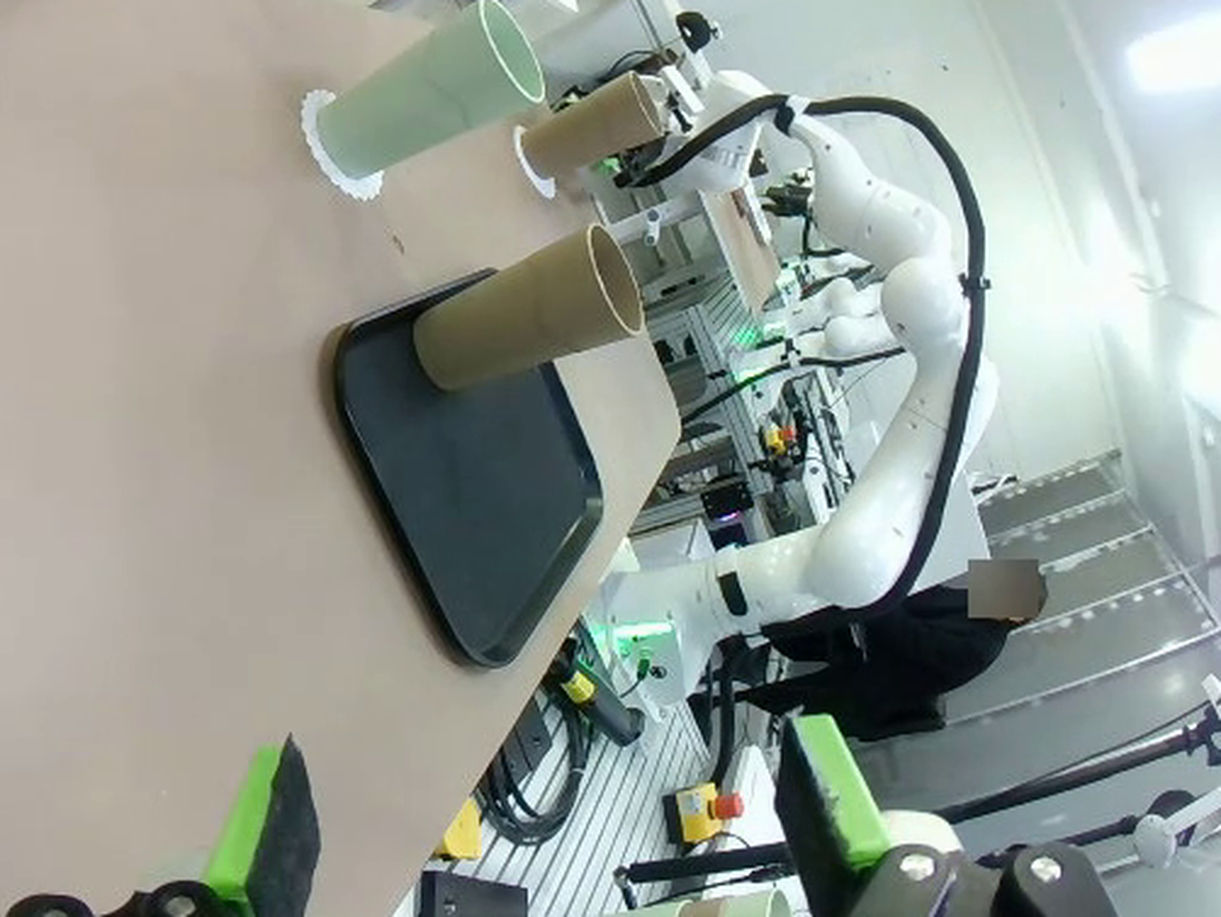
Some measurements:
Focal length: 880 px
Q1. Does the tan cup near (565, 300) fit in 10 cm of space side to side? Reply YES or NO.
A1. YES

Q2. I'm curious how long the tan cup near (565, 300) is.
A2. 17 cm

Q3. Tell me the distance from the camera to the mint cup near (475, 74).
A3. 58 cm

